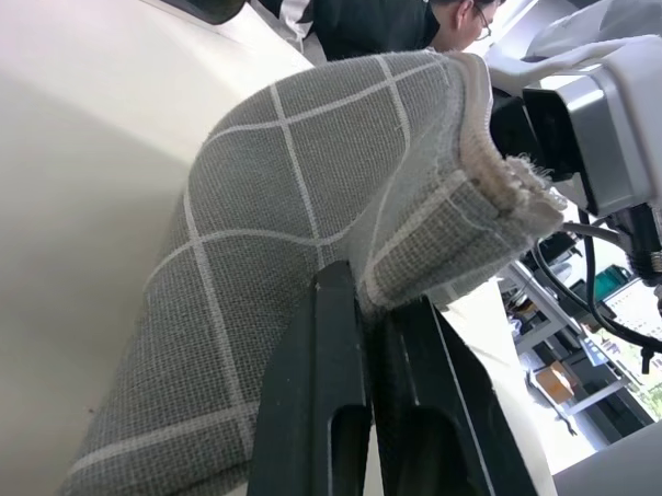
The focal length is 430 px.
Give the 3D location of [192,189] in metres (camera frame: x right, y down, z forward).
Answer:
(-0.039, -0.016, 0.122)

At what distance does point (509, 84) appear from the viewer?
0.171 meters

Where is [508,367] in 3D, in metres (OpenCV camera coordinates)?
(0.154, 0.104, 0.377)

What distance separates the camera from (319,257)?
11.0 centimetres

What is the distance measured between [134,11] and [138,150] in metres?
0.195

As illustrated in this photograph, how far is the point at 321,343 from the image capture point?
0.063 metres

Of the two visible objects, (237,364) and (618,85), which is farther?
(618,85)

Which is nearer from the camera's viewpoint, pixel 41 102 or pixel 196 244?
pixel 196 244

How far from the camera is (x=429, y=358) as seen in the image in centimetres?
6.3

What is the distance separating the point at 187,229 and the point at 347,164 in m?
0.047

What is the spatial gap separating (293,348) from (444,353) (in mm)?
22

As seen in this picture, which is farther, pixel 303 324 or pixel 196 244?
pixel 196 244

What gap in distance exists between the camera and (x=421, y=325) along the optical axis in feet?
0.213

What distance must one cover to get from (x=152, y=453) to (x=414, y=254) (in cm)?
5.6

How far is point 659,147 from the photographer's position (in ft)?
0.403

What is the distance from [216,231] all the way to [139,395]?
0.143ft

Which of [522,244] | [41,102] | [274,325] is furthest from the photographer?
[41,102]

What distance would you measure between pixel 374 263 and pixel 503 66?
0.145 m

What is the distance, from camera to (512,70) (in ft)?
0.560

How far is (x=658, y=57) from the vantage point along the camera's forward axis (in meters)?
0.123

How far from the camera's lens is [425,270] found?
0.066 m

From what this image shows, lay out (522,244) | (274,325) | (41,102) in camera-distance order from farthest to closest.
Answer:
1. (41,102)
2. (274,325)
3. (522,244)

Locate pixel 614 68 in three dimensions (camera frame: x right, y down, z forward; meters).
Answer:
(0.081, -0.052, 0.124)
